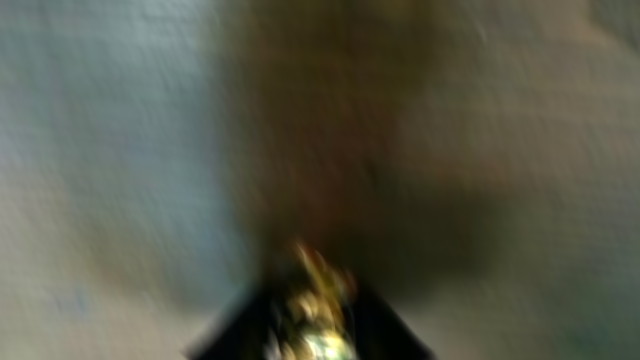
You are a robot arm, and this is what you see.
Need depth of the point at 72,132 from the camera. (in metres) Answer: 0.076m
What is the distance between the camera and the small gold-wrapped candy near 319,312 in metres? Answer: 0.082m
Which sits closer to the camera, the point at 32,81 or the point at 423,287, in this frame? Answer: the point at 32,81
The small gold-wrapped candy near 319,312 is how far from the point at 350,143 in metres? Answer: 0.043m
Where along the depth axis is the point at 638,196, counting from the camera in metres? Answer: 0.086m
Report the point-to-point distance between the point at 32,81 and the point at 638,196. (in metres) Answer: 0.150m
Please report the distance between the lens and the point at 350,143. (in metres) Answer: 0.078m
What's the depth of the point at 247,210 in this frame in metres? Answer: 0.086m
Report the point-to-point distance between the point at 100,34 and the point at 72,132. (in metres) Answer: 0.024m
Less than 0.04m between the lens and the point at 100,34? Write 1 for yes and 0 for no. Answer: 0
